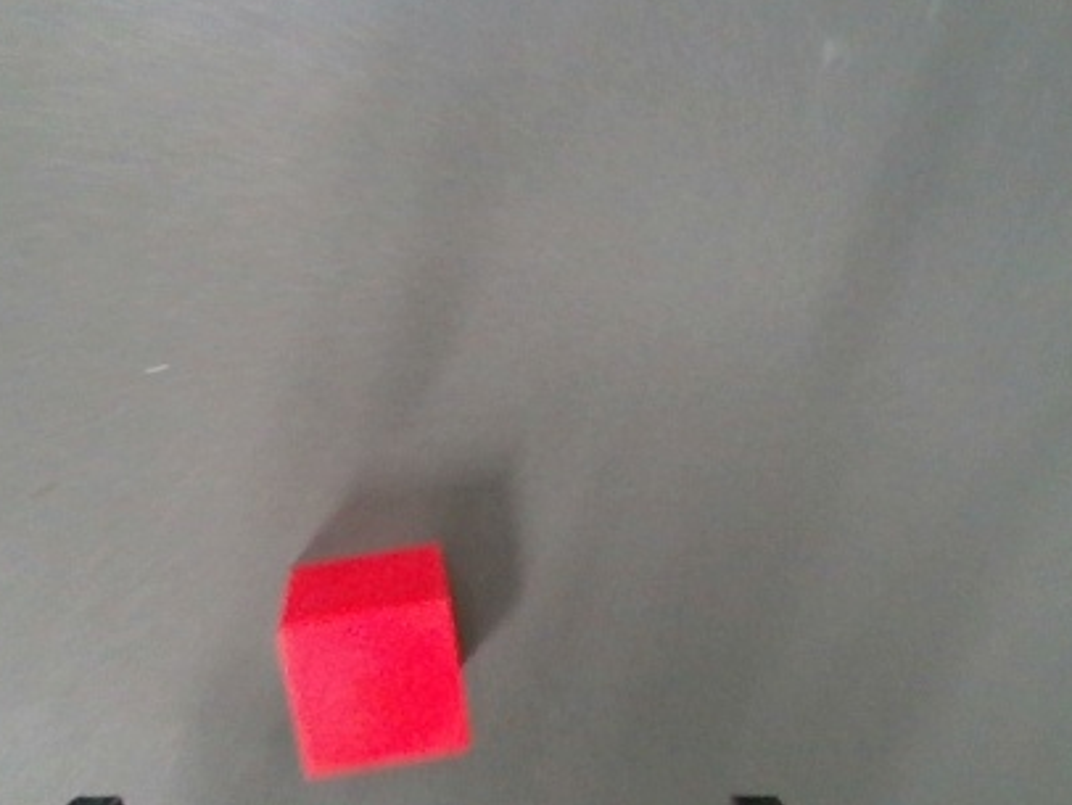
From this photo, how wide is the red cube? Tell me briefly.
Around 3.3 centimetres across.

